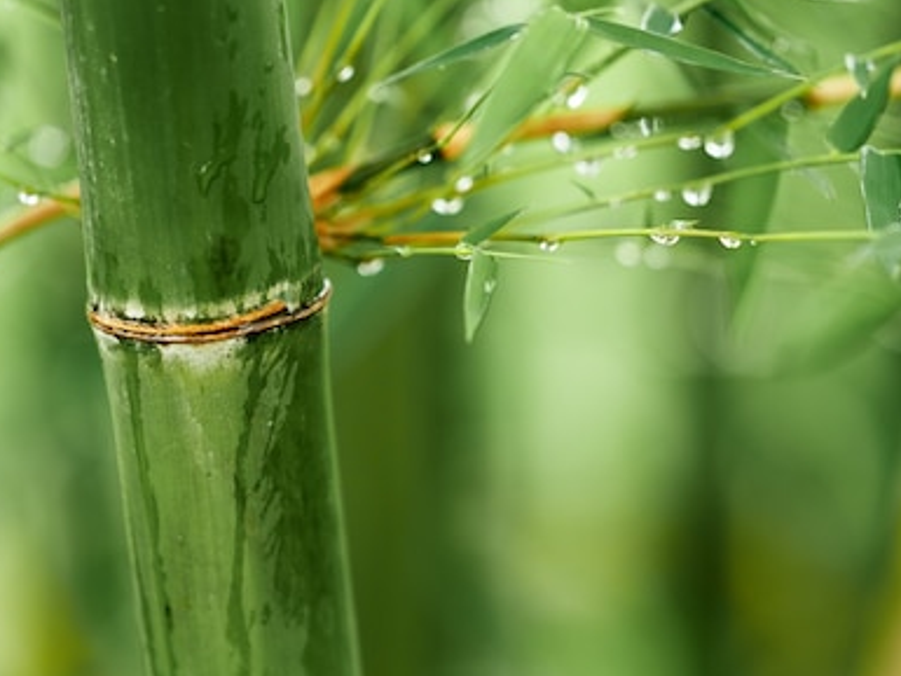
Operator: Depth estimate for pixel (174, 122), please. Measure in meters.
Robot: About 0.502 m
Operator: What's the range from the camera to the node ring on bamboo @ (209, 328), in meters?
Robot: About 0.524 m
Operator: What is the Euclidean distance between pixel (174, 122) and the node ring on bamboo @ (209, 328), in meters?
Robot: About 0.048 m
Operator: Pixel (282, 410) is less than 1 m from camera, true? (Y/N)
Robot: Y
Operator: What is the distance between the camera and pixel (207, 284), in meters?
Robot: About 0.520 m
